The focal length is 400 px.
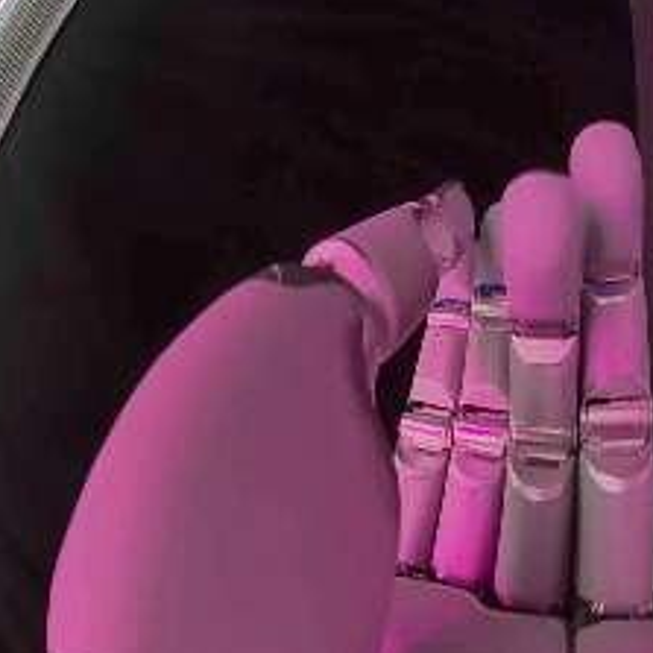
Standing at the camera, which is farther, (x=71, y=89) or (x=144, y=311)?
(x=71, y=89)

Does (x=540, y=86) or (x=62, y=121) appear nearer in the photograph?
(x=540, y=86)

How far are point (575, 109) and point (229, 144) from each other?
713 mm

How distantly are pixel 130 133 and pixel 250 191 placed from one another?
37.9 centimetres

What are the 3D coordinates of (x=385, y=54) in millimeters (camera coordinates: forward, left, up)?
(778, -119, 468)

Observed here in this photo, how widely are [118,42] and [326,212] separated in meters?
0.820

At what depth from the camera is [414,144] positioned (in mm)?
717

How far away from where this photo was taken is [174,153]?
0.818 meters

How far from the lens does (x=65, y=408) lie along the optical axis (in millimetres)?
726

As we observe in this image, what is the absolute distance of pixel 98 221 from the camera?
32.26 inches

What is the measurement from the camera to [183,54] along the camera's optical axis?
2.928 feet

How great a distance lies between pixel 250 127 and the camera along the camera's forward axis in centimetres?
79.4

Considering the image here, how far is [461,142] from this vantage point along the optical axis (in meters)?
0.701

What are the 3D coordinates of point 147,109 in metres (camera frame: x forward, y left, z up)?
(0.870, 0.436, 0.420)

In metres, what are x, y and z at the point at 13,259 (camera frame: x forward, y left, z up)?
(0.860, 0.817, 0.146)

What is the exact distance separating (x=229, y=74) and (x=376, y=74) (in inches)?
13.19

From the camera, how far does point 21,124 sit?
99.1 centimetres

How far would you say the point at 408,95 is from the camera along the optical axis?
745mm

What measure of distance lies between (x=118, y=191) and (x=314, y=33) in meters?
0.526

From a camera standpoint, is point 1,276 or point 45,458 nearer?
point 45,458

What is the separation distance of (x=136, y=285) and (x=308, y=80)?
492 mm
